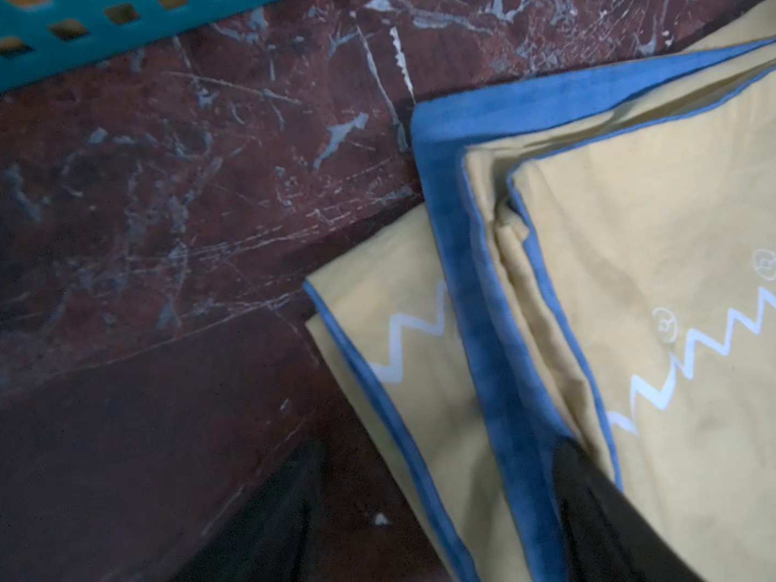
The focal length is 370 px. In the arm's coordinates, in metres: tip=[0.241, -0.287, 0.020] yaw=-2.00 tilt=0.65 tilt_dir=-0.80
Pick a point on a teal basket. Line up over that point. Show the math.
Teal basket: at (32, 4)
Where the gripper would land: (427, 449)
Offset right in the image: about -0.082 m
Offset up in the image: about 0.089 m
Image right, in the arm's axes = (cos(yaw), sin(yaw)) = (cos(-2.00), sin(-2.00)) = (-0.416, -0.909)
Image up, in the arm's axes = (-sin(yaw), cos(yaw)) = (0.909, -0.416)
Move = offset right * image right + offset up * image up = -0.082 * (-0.416, -0.909) + 0.089 * (0.909, -0.416) = (0.115, 0.038) m
Goal = tip + move = (0.241, -0.287) + (0.115, 0.038) = (0.356, -0.249) m
Distance to move = sqrt(0.115^2 + 0.038^2) = 0.121 m
Lined up before moving (within 0.02 m)? 0.121 >= 0.02, so no
